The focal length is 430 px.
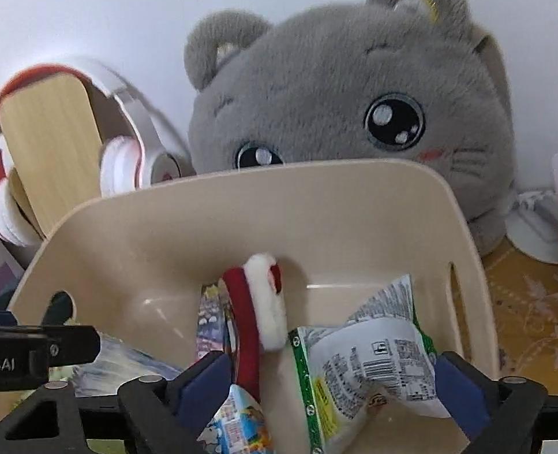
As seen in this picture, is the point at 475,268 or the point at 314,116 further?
the point at 314,116

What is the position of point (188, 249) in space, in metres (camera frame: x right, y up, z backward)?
(-0.074, -0.017, -0.343)

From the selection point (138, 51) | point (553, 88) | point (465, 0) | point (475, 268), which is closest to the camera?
point (475, 268)

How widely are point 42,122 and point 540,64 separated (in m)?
0.464

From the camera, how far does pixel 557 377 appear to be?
0.244 meters

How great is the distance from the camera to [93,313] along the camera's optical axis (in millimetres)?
342

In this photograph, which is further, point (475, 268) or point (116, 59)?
point (116, 59)

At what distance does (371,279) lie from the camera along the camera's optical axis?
335 mm

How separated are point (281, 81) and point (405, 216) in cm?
12.8

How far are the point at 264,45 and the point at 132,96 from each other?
16.4 cm

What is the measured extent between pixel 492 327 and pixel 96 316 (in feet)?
1.021

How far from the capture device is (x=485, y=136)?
0.935 ft

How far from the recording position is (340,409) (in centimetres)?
23.2

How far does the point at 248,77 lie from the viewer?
0.299 meters

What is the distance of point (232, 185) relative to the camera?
0.303 m

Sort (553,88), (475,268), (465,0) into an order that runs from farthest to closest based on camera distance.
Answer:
(553,88), (465,0), (475,268)

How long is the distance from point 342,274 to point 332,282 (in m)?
0.012

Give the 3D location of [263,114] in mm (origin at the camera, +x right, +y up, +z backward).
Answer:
(-12, 81, -302)

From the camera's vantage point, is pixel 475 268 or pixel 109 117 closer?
pixel 475 268

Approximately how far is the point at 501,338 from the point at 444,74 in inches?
7.85

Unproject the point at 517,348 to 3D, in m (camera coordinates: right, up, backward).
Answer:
(0.175, -0.089, -0.271)

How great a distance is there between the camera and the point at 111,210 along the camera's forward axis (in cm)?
32.7

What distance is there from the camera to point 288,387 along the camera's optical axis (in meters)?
0.293
